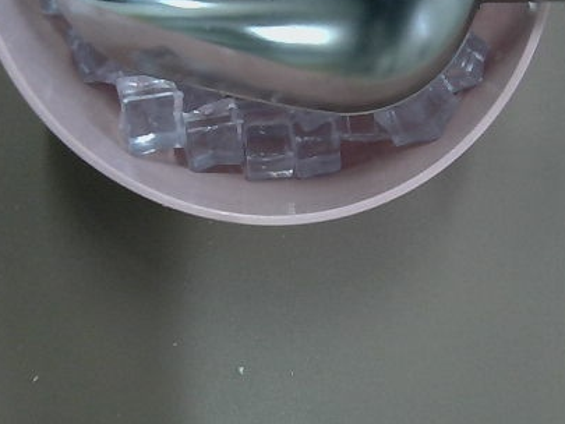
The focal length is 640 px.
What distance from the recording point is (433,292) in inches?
12.79

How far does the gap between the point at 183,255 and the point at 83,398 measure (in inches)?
3.35

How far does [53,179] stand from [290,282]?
0.124m

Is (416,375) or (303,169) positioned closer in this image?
(303,169)

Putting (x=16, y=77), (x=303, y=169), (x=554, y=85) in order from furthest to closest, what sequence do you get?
1. (x=554, y=85)
2. (x=303, y=169)
3. (x=16, y=77)

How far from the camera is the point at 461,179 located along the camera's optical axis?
32.2 cm

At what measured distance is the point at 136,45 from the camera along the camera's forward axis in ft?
0.790

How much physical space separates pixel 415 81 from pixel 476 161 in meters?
0.111

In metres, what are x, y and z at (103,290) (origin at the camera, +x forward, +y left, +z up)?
(0.324, 0.086, -0.038)

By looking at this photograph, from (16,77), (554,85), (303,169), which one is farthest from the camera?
(554,85)

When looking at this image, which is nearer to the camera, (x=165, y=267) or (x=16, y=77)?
(x=16, y=77)

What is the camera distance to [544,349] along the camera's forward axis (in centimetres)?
32.7

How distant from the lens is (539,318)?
12.82 inches

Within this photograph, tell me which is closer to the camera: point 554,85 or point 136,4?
point 136,4

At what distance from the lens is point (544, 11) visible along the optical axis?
22.3 centimetres

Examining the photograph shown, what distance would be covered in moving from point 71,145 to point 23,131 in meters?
0.111

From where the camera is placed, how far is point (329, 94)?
22.9 centimetres

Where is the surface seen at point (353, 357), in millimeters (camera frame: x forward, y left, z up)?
(326, -36, -74)

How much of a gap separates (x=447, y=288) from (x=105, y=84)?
0.189 metres

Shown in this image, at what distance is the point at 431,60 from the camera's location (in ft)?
0.716

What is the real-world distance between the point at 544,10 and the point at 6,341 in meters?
0.282

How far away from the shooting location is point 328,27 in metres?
0.214

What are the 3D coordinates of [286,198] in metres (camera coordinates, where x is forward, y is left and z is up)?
(0.249, -0.002, 0.005)
